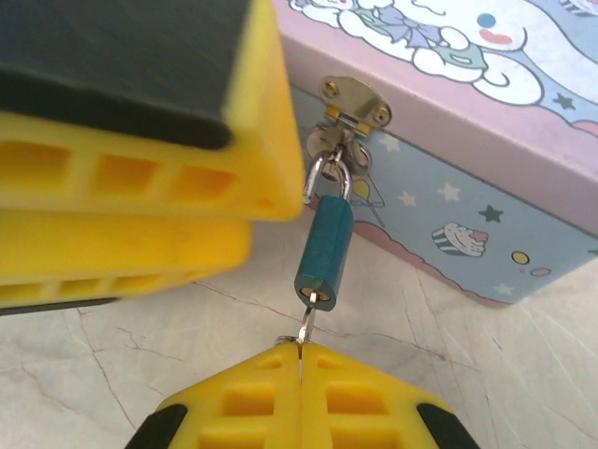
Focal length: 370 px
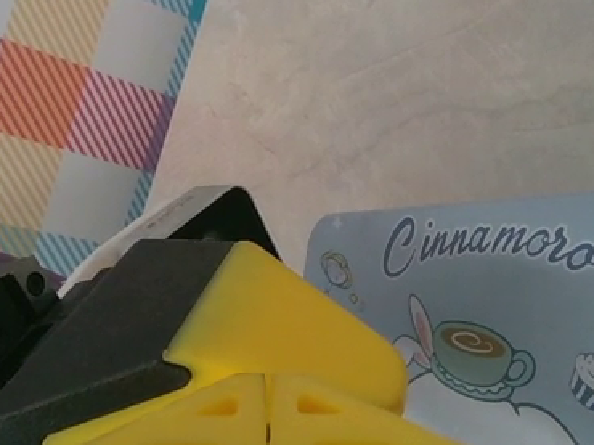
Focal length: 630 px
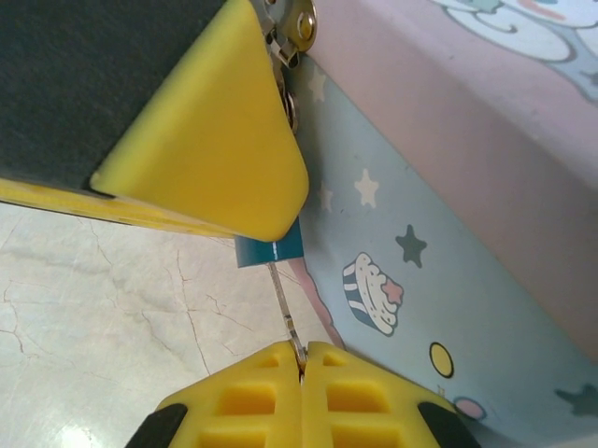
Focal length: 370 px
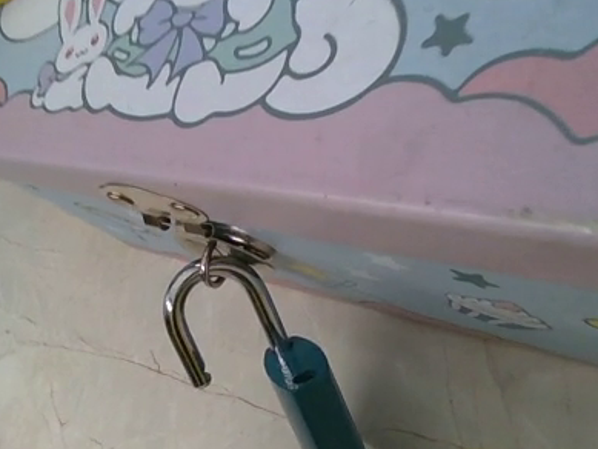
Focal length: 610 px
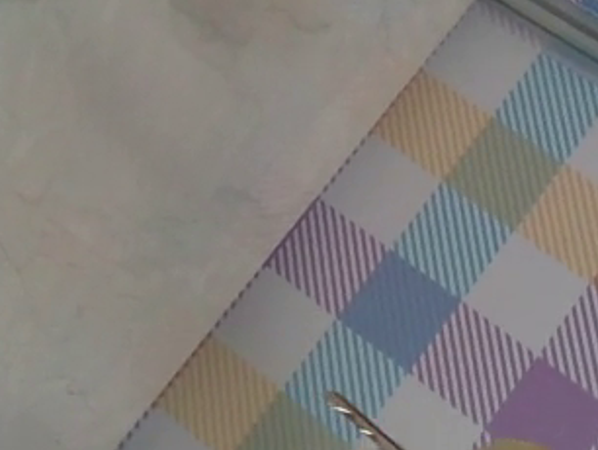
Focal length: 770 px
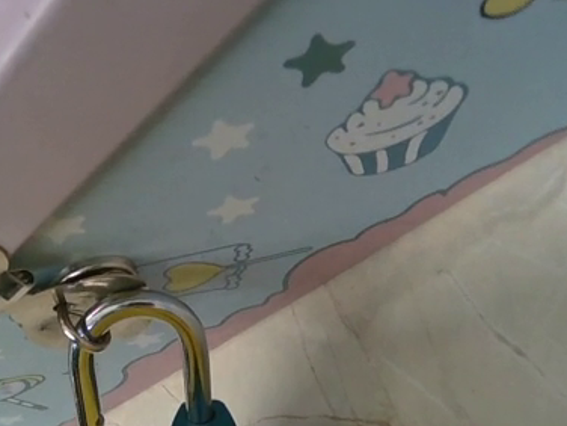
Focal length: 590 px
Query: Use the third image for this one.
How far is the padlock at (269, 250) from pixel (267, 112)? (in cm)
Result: 3.1
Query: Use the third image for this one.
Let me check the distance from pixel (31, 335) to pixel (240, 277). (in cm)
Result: 9.8
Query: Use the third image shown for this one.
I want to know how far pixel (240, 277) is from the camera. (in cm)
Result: 16.3
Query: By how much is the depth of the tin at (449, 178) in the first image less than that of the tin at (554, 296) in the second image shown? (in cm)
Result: 8.4
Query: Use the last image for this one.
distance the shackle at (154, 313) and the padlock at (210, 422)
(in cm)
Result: 2.1
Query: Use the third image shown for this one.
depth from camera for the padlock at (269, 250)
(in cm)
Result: 8.1
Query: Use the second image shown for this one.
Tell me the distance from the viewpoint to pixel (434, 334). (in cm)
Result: 22.3
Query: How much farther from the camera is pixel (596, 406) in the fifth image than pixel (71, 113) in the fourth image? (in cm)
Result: 61.0
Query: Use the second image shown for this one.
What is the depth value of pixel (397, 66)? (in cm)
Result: 37.5
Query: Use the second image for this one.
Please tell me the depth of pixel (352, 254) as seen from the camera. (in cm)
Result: 26.2
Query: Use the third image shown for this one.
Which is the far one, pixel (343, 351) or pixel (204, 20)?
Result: pixel (343, 351)
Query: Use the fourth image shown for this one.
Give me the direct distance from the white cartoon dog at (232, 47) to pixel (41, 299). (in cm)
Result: 15.3
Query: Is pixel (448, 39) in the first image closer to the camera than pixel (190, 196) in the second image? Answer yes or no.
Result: Yes.
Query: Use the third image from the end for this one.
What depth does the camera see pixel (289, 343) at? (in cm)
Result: 11.5
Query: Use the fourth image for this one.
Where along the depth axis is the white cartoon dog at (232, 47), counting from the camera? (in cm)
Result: 9.0
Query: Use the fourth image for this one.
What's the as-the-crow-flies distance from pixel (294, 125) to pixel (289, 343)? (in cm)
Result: 5.1
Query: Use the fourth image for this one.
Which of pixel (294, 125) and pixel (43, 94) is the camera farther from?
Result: pixel (43, 94)
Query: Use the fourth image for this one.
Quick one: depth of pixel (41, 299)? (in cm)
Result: 20.8
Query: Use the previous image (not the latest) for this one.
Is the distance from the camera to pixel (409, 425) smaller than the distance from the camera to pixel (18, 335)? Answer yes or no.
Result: No.
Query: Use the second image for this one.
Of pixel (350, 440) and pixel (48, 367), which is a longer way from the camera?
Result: pixel (48, 367)
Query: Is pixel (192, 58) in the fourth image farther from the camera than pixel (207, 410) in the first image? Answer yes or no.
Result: Yes.
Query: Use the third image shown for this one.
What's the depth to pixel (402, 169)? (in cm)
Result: 6.2
